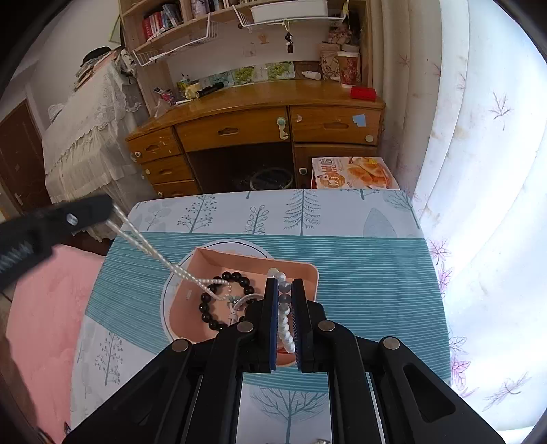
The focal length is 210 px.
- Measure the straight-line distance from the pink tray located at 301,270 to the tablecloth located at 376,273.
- 11.5 cm
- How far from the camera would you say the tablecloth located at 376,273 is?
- 28.3 cm
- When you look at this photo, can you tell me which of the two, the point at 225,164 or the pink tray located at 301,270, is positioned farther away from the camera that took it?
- the point at 225,164
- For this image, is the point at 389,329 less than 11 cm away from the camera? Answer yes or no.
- no
